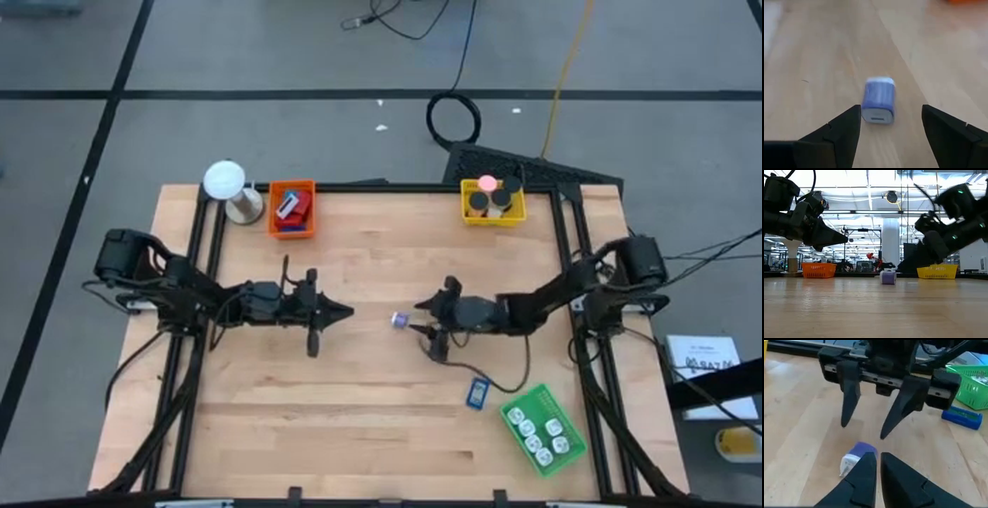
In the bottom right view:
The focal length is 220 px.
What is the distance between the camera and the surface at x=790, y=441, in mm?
About 272 millimetres.
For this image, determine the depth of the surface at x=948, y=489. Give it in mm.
About 250 millimetres.
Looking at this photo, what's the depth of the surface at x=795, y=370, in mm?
About 480 millimetres.
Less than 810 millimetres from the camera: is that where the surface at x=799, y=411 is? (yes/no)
Yes.
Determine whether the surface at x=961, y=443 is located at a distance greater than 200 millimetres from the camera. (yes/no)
Yes.
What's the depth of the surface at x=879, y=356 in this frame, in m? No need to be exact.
About 0.27 metres.
